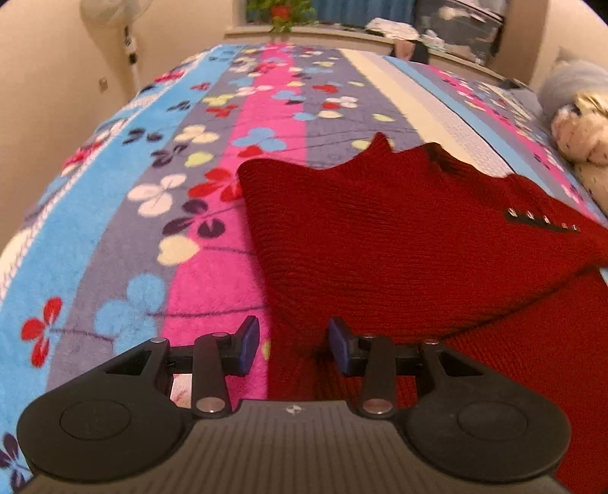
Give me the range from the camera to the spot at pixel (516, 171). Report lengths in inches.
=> 16.1 in
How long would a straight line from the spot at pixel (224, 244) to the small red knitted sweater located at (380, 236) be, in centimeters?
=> 13.3 cm
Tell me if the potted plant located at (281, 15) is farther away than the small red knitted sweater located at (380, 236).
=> yes
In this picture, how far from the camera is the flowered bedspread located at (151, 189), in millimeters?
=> 291 mm
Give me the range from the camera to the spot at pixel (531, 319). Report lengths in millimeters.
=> 186 mm
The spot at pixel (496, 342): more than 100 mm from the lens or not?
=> yes
